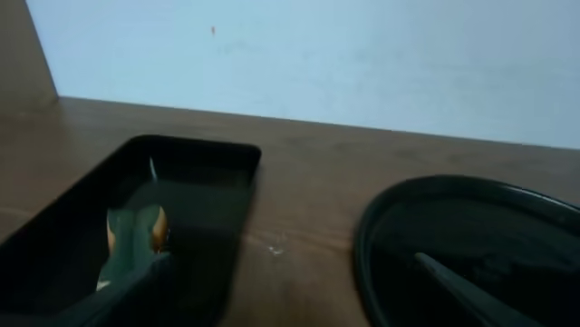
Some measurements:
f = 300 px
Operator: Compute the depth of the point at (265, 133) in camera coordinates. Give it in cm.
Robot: 55.6 cm
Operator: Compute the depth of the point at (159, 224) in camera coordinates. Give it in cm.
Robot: 29.9 cm
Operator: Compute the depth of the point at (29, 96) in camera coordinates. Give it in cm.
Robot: 57.4 cm
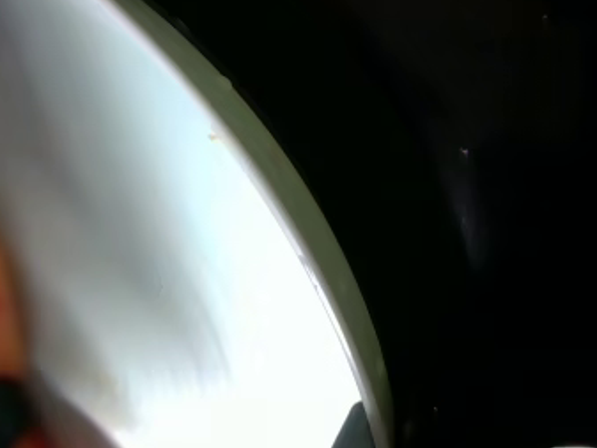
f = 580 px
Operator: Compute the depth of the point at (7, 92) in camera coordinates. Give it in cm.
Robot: 12.1 cm
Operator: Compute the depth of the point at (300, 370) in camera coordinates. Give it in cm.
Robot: 10.7 cm
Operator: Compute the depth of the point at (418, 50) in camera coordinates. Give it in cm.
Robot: 7.7 cm
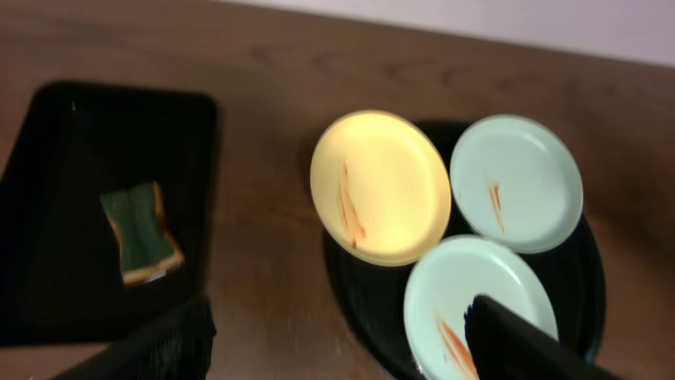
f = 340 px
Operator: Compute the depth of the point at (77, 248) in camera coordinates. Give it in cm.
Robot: 34.5 cm
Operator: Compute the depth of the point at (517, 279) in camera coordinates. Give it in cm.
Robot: 42.1 cm
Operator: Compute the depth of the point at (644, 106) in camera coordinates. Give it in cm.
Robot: 62.0 cm
